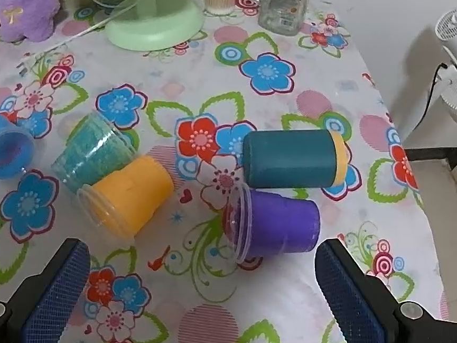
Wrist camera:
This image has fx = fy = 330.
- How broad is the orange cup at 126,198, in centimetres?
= 5.9
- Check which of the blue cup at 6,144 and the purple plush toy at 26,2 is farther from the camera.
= purple plush toy
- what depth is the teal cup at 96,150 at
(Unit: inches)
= 12.9
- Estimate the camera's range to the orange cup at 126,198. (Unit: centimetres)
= 29.5
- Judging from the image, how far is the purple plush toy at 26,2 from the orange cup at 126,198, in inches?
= 16.9
